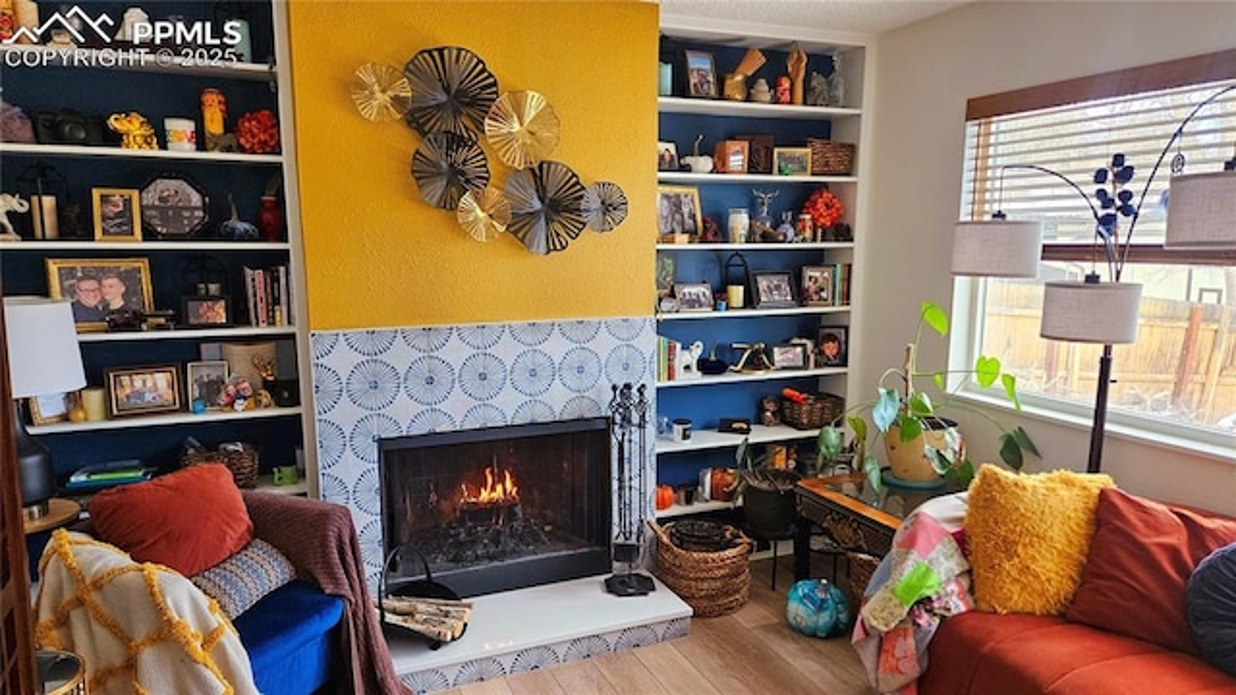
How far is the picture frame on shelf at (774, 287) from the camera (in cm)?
382.6
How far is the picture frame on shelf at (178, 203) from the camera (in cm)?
277.0
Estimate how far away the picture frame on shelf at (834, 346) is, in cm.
395.3
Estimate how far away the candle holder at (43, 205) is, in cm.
262.9
